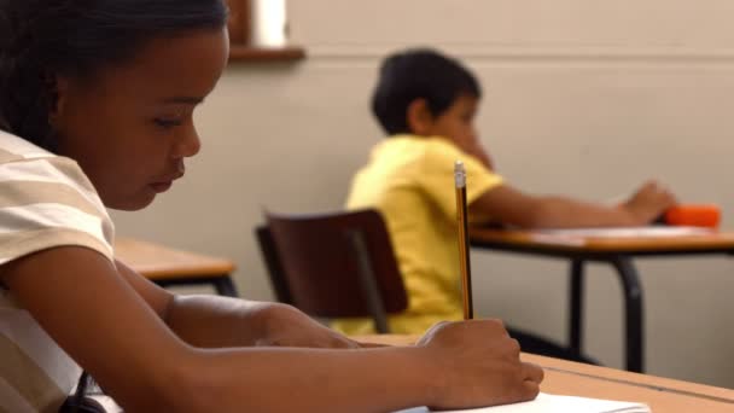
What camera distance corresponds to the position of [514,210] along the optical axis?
540cm

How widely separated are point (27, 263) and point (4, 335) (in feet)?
0.59

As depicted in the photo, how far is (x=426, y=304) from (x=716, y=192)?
2.70 metres

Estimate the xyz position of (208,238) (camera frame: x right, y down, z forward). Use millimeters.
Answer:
(-460, 93, 6095)

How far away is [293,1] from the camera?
6196 mm

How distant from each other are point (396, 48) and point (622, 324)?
56.5 inches

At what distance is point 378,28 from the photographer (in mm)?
6431

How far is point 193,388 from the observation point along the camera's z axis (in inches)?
59.9

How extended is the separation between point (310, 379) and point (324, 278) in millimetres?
3014

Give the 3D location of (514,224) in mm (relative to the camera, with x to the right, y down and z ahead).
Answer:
(384, 45, 5467)

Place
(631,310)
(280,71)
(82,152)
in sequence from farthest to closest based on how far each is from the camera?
1. (280,71)
2. (631,310)
3. (82,152)

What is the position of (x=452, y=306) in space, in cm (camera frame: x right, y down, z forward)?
(21, 24, 517)

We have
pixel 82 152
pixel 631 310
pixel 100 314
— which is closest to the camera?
pixel 100 314

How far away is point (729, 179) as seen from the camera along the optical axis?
7.54m

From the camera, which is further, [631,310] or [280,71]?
[280,71]

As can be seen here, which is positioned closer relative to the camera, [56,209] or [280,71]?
[56,209]

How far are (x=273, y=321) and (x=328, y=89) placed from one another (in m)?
4.22

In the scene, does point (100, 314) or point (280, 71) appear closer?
point (100, 314)

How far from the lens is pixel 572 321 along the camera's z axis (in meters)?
6.47

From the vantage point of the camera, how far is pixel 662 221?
230 inches

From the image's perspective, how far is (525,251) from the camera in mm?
5189

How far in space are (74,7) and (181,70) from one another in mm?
106

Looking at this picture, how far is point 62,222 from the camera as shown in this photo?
153 cm
